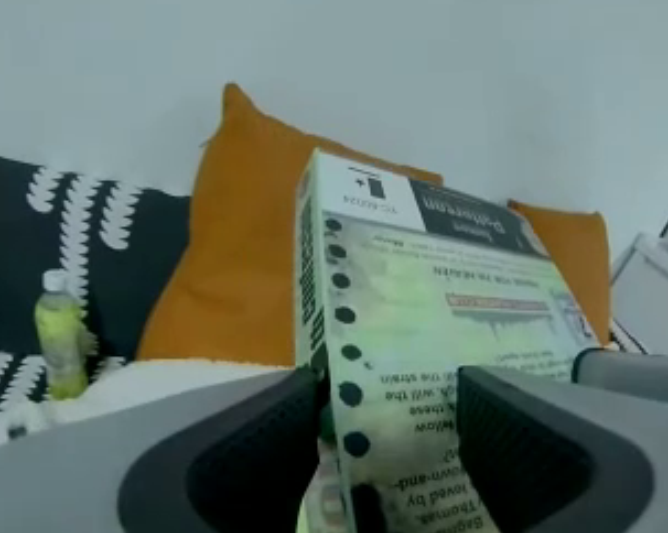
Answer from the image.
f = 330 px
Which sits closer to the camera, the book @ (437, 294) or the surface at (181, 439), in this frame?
The surface at (181, 439).
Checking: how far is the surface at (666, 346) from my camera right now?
About 906 millimeters.
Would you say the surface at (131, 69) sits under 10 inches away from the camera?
No.
